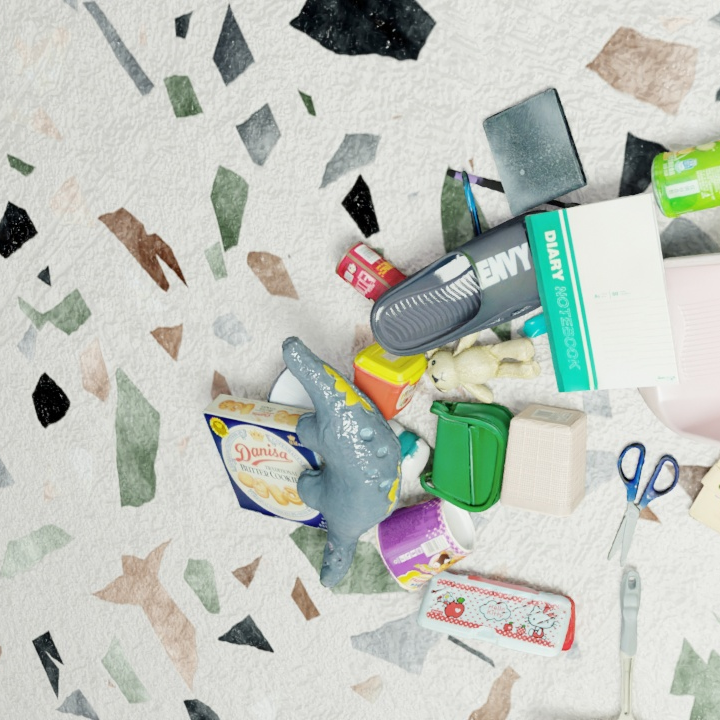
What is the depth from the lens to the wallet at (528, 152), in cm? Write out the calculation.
Opposite edges: (517, 103), (551, 201)
Physical size across the view ~ 11.9 cm
Size in the image = sqrt((551 - 517)**2 + (201 - 103)**2) = 104 px
Focal length ~ 920 px
Distance = focal length * physical size / size in the image = 920 * 11.9 / 104 = 105.3 cm
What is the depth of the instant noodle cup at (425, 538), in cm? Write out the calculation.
Opposite edges: (386, 566), (468, 512)
Physical size across the view ~ 12.9 cm
Size in the image = sqrt((468 - 386)**2 + (566 - 512)**2) = 98 px
Distance = focal length * physical size / size in the image = 920 * 12.9 / 98 = 121.1 cm
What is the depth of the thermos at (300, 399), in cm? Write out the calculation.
Opposite edges: (276, 378), (424, 468)
Physical size across the view ~ 23.1 cm
Size in the image = sqrt((424 - 276)**2 + (468 - 378)**2) = 173 px
Distance = focal length * physical size / size in the image = 920 * 23.1 / 173 = 122.8 cm
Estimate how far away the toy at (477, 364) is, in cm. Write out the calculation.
Opposite edges: (427, 362), (540, 371)
Physical size across the view ~ 14.0 cm
Size in the image = sqrt((540 - 427)**2 + (371 - 362)**2) = 113 px
Distance = focal length * physical size / size in the image = 920 * 14.0 / 113 = 114.0 cm
